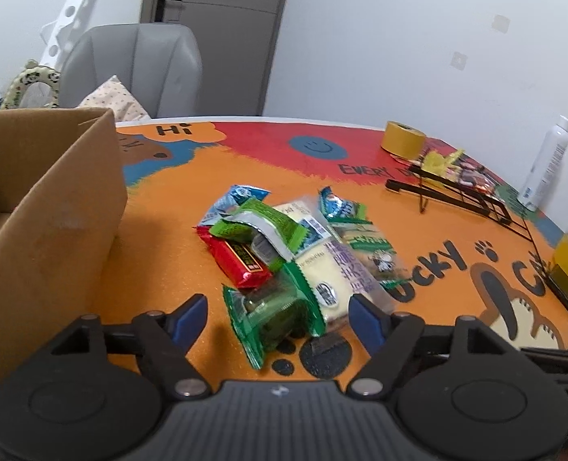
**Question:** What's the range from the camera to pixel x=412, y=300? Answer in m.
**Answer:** 0.229 meters

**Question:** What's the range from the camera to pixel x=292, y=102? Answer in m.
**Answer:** 1.631 meters

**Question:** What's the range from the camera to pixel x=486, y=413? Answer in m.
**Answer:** 0.043 meters

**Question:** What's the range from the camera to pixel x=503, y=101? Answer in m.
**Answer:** 0.616 meters

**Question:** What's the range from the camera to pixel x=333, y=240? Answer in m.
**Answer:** 0.215 meters

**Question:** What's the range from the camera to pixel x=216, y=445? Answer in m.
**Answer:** 0.043 meters

